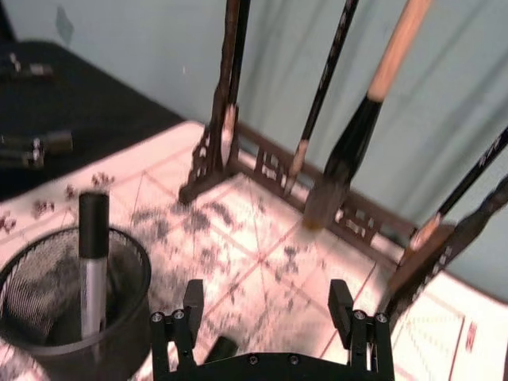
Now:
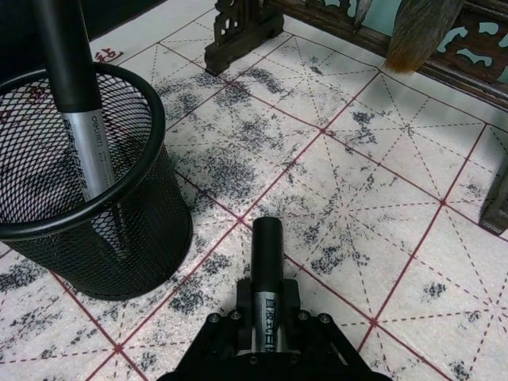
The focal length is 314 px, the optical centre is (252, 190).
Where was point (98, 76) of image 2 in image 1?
[110, 233]
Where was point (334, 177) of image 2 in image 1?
[265, 300]
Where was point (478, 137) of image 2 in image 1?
[369, 274]
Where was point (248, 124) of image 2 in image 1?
[205, 249]
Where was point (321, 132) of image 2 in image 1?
[259, 260]
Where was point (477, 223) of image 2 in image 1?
hidden
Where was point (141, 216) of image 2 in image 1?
[125, 334]
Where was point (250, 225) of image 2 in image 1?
[199, 336]
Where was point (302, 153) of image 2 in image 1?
[243, 278]
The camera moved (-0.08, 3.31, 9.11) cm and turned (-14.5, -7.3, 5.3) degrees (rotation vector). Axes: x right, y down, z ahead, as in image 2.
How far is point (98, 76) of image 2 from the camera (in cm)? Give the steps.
Same point in image 1: (110, 233)
Lens distortion: small
With the camera's turn undone = (110, 233) rotated by (14.5, 7.3, -5.3) degrees = (157, 163)
Disparity in y = 163 - 76 = 87 px
Pixels from centre = 163 - 190 = -27 px
Depth = (focal length * move down - pixels from centre * move ahead) / disparity = (314 * 3.31 - (-27) * 9.11) / 87 = (1039.34 - (-245.97)) / 87 = 1285.31 / 87 = 14.8 cm
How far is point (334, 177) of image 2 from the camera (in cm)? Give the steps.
Same point in image 1: (265, 300)
Lens distortion: small
With the camera's turn undone = (265, 300) rotated by (14.5, 7.3, -5.3) degrees = (310, 214)
Disparity in y = 214 - 177 = 37 px
Pixels from centre = 214 - 190 = 24 px
Depth = (focal length * move down - pixels from centre * move ahead) / disparity = (314 * 3.31 - 24 * 9.11) / 37 = (1039.34 - 218.64) / 37 = 820.7 / 37 = 22.2 cm
